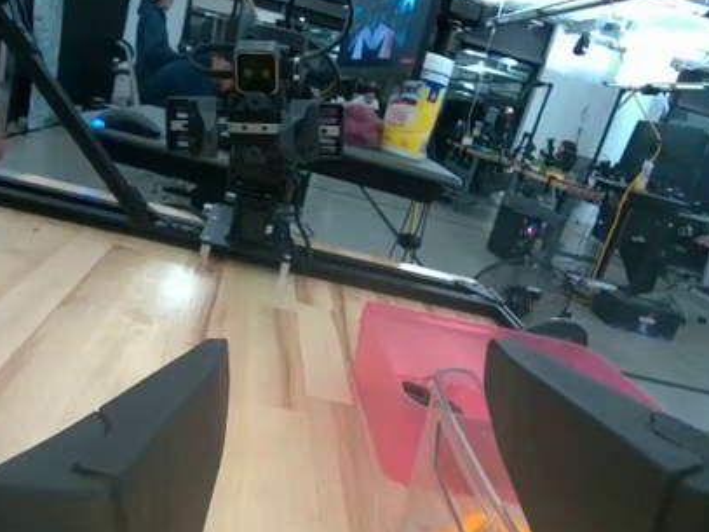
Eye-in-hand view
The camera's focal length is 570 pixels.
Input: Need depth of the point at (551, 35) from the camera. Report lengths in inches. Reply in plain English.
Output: Relative to the camera, the point at (551, 35) sits at a depth of 211in.
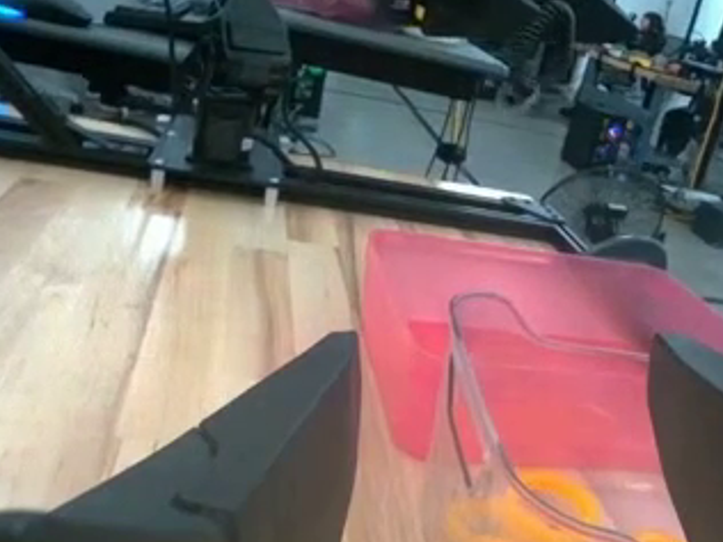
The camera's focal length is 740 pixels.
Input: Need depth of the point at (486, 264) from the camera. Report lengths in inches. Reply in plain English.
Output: Relative to the camera, the point at (486, 264) sits at a depth of 22in.
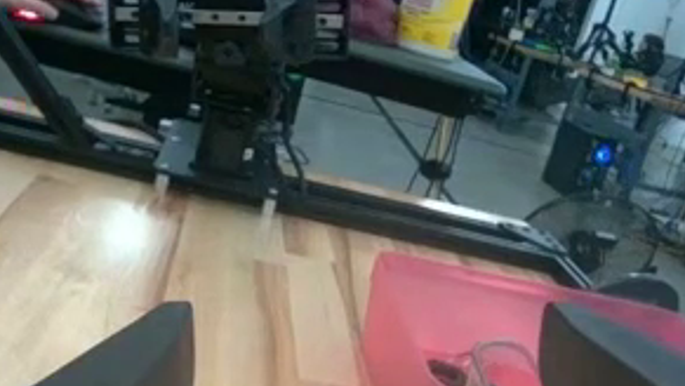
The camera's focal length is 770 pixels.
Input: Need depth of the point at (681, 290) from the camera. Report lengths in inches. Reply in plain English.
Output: Relative to the camera, the point at (681, 290) sits at a depth of 150in.
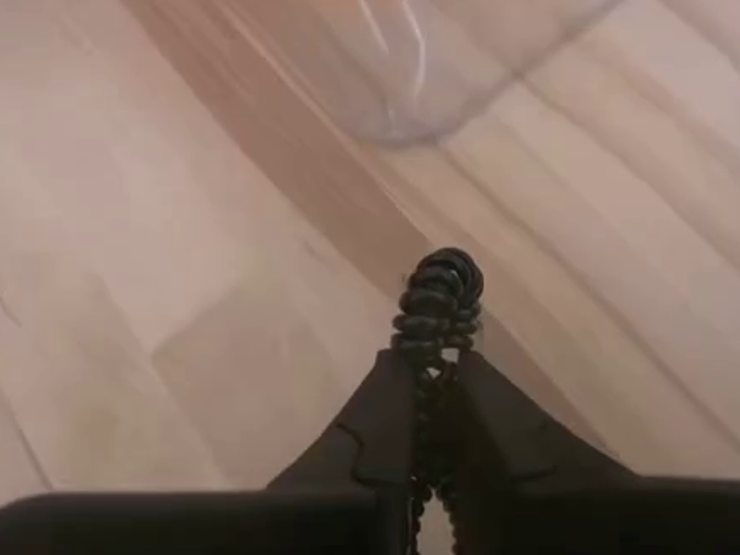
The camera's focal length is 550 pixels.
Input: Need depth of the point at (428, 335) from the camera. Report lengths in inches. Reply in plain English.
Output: Relative to the camera, the point at (428, 335) sits at a depth of 4in.
